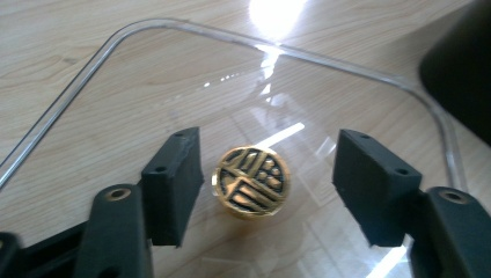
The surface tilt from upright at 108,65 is 90°.
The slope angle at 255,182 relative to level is 7°.
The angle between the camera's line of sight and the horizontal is 59°.
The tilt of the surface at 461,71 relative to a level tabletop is 89°.
